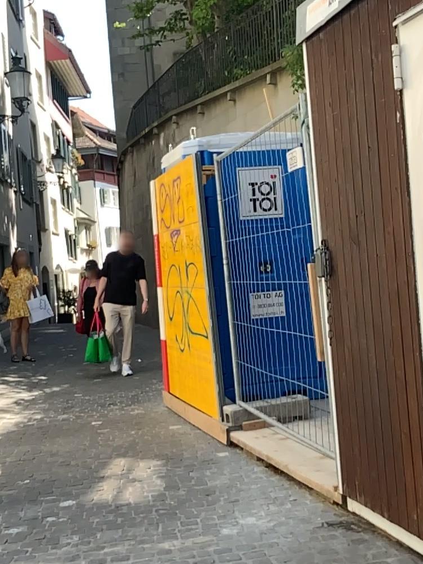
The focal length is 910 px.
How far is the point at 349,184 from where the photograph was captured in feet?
12.8

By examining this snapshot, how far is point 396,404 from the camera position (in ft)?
12.3

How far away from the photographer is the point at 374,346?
150 inches

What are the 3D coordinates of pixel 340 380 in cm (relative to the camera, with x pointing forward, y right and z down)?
(402, 58, 44)

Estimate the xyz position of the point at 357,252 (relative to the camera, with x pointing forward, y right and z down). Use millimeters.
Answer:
(3855, 625, -125)

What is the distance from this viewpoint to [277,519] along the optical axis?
177 inches

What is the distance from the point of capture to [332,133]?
4.11 meters

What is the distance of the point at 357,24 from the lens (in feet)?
12.4

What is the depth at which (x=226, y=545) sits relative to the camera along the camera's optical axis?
164 inches

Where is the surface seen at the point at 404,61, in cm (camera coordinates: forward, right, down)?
(342, 73, -83)

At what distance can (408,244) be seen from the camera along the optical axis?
11.6 ft

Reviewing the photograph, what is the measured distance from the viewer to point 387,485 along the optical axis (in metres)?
3.89
